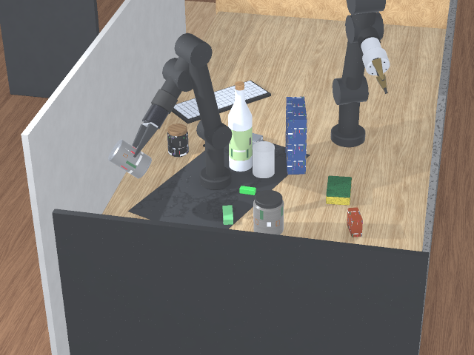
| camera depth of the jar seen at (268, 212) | 3.1 meters. |
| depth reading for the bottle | 3.4 meters. |
